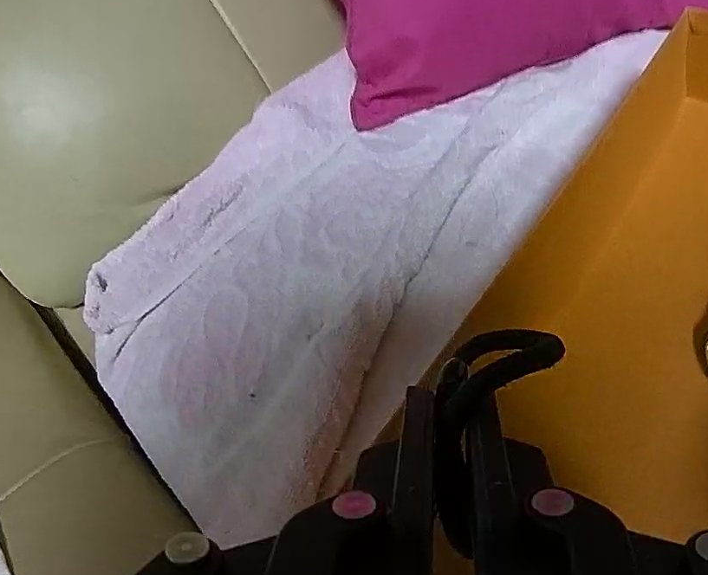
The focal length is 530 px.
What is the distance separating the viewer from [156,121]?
329 millimetres

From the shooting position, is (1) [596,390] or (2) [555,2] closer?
(1) [596,390]

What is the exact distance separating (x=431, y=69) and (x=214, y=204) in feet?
0.521

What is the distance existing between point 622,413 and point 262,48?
32.6 cm

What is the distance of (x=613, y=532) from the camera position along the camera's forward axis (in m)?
0.067

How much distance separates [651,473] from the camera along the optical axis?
0.499ft

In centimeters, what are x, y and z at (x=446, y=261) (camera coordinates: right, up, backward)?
(4.2, 1.2, -23.9)

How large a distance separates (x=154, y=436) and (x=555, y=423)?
208 mm

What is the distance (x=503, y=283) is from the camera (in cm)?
15.9

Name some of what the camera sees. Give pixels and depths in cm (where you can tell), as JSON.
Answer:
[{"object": "orange box", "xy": [693, 156], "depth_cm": 22.5}, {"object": "cream leather sofa", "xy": [78, 35], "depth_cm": 30.2}, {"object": "black band", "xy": [503, 351]}]

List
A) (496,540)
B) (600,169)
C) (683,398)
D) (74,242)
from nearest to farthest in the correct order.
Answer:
(496,540), (683,398), (600,169), (74,242)

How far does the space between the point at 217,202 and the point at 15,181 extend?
0.513ft

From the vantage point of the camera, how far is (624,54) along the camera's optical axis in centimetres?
30.7

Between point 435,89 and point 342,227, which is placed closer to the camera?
point 342,227

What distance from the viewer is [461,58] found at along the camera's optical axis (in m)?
0.307

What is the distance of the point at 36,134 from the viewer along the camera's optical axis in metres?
0.307

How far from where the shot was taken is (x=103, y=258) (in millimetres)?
329

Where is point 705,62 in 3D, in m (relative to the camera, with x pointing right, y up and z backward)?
(0.188, 0.124, -0.226)
